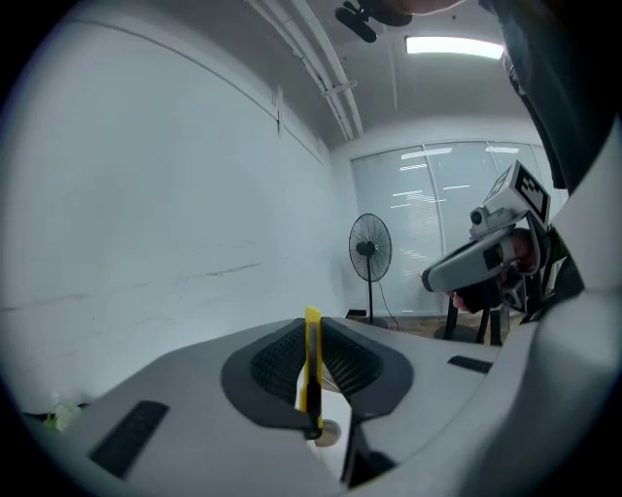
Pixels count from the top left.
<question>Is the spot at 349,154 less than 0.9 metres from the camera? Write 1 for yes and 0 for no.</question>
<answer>0</answer>
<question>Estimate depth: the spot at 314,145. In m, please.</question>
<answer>Close to 1.59 metres.</answer>
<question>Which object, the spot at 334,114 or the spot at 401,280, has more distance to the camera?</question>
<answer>The more distant is the spot at 401,280.</answer>
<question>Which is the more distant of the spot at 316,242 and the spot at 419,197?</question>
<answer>The spot at 419,197, it's more distant.</answer>
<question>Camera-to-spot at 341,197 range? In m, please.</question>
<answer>I'd say 2.08 metres.</answer>
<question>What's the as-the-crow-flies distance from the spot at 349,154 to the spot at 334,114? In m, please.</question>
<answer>It's about 0.67 metres.</answer>
